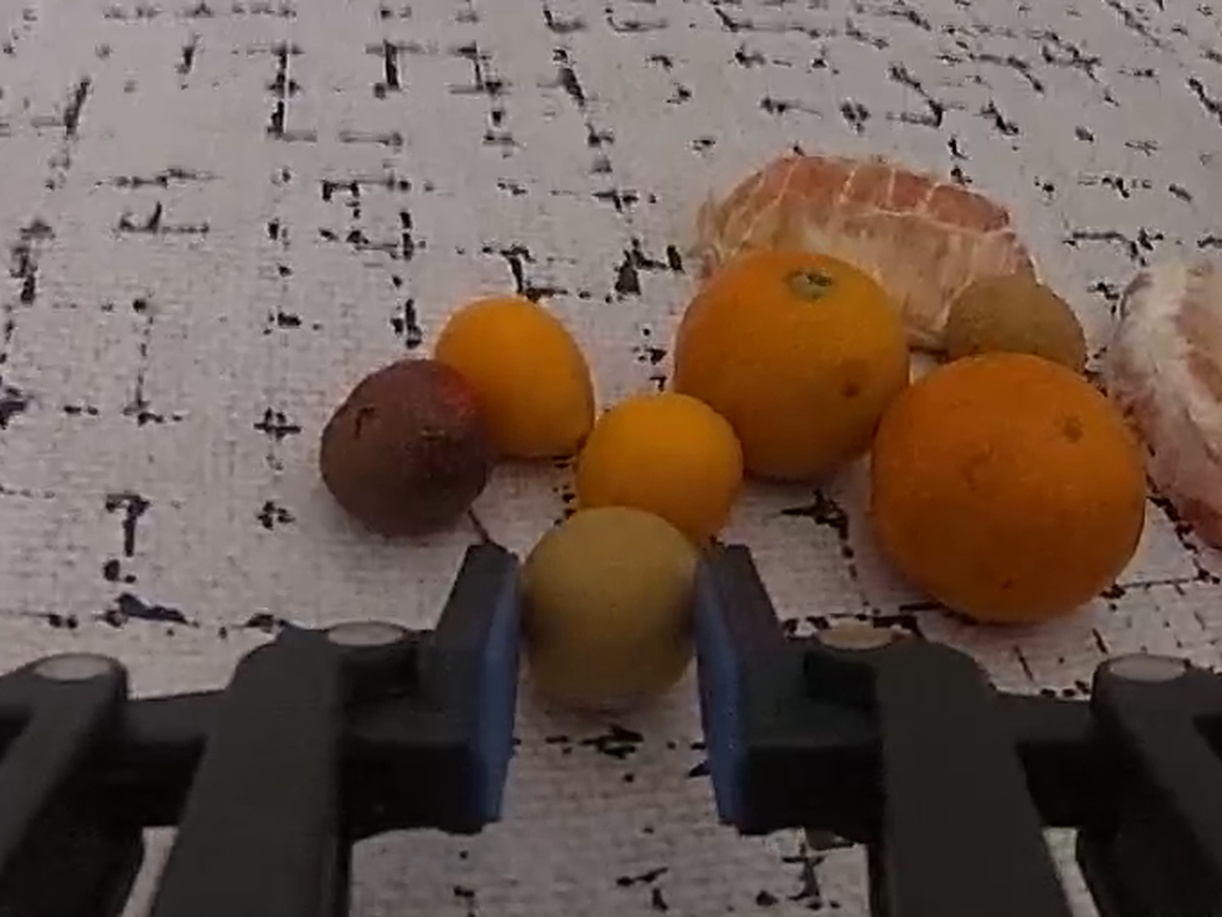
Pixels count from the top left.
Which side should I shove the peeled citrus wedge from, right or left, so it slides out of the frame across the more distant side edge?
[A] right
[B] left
A
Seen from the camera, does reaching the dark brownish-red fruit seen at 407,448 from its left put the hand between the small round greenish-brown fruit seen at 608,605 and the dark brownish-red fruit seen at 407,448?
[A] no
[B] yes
A
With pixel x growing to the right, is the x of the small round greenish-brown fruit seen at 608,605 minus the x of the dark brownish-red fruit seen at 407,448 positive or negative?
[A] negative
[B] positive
B
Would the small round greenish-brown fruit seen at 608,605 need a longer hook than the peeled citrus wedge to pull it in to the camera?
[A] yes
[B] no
B
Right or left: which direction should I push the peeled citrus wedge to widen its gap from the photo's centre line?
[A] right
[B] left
A
